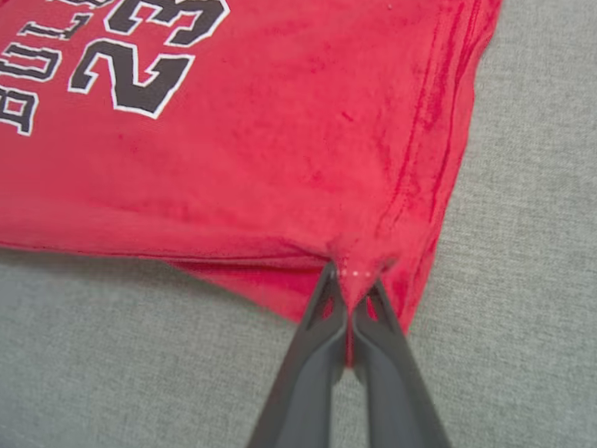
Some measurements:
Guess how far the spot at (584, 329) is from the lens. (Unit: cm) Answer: 12.6 cm
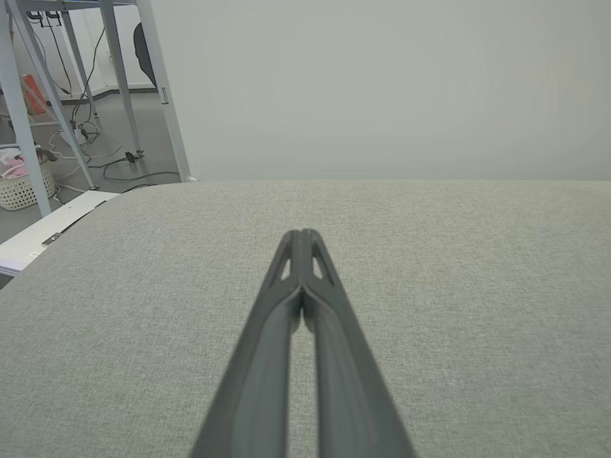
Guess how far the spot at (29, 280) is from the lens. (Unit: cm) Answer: 31.9 cm
